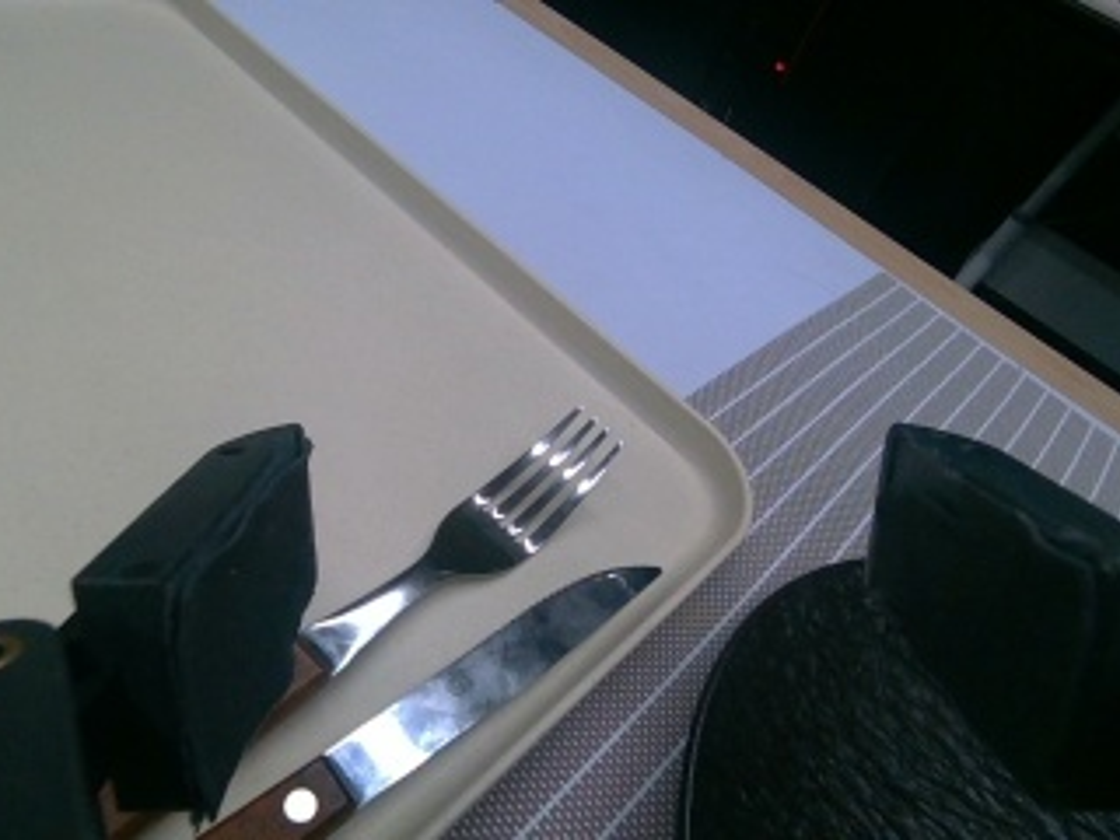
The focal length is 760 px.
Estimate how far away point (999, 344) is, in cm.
40.2
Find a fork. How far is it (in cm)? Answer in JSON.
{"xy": [502, 523], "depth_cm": 21.3}
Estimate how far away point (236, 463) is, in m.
0.083
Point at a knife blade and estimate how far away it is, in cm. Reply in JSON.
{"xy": [306, 806], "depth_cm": 14.3}
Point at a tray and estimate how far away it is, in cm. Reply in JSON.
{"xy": [120, 267], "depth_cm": 23.9}
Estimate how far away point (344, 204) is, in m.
0.296
